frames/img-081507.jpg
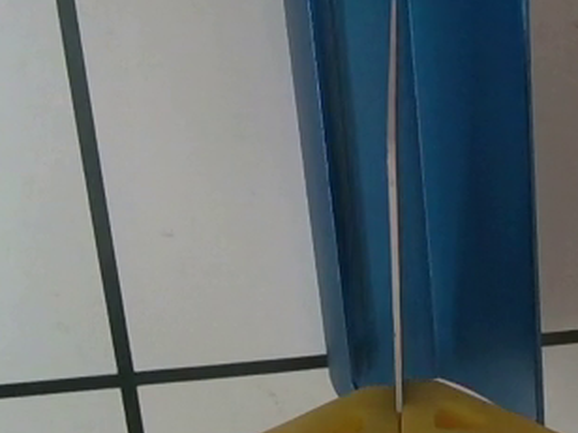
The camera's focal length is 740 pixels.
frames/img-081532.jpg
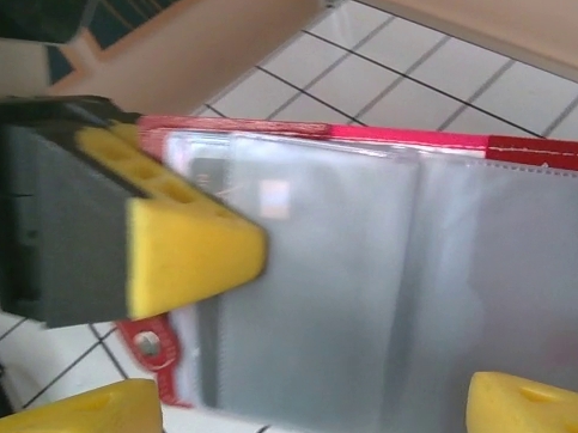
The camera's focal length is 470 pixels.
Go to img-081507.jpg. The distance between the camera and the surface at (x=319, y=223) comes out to 6.5 inches.
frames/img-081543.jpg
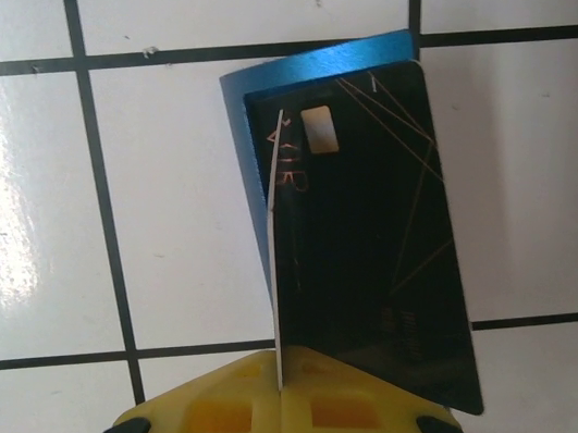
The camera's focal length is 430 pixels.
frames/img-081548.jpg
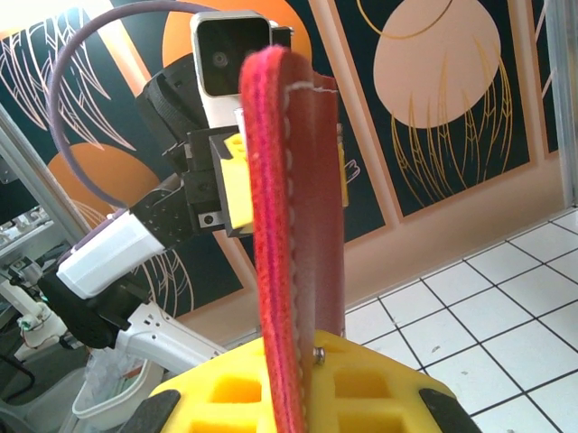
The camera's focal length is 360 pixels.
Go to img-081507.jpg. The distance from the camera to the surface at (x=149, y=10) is 6.4 inches.
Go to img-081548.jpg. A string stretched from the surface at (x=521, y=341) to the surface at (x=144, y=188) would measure 28.0 inches.
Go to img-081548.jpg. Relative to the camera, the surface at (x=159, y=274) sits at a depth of 30.4 inches.
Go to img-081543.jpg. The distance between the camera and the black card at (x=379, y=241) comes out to 4.0 inches.
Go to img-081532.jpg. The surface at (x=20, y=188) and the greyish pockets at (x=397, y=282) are 4.2 inches apart.
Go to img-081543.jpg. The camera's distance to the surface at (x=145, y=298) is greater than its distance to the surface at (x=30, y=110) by 0.8 inches.
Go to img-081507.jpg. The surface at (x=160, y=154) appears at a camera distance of 6.9 inches.
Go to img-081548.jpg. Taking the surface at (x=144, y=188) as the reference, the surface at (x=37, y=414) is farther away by 22.9 inches.
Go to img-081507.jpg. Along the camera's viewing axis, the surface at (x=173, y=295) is 7.3 inches out.
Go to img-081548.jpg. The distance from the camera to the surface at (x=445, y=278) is 29.2 inches.
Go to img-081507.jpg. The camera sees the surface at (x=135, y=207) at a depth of 7.0 inches.
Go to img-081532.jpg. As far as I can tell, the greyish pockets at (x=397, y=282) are 5.2 inches from the camera.
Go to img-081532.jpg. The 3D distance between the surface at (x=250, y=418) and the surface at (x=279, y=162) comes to 3.4 inches.
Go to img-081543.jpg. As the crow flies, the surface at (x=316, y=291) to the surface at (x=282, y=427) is 1.9 inches.
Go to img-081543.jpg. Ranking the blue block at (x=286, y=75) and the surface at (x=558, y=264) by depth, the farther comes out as the surface at (x=558, y=264).
